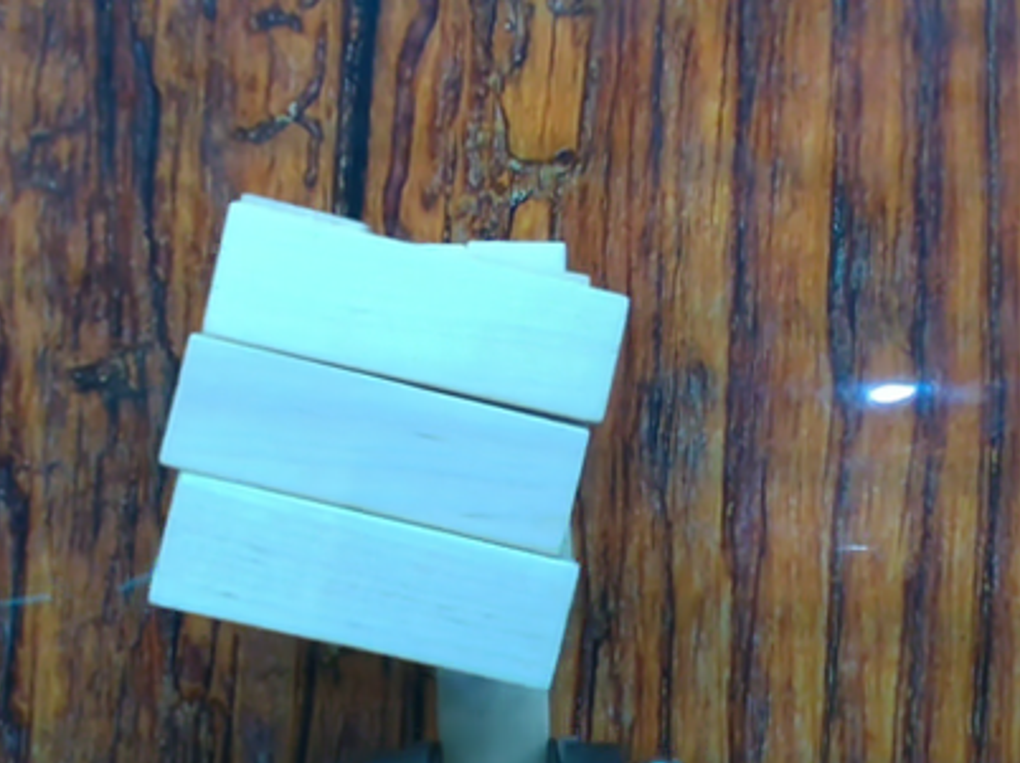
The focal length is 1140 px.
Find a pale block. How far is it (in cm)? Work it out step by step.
Pixel: (305, 569)
Endpoints: (164, 537), (565, 626)
Span in the image = sqrt((565 - 164)**2 + (626 - 537)**2) = 411 px
True span ~ 7.5 cm
Depth = focal length * true span / span in the image = 1140 * 7.5 / 411 = 20.8 cm
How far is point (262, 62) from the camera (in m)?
0.29
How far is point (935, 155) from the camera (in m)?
0.31
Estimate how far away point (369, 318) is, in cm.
21.1
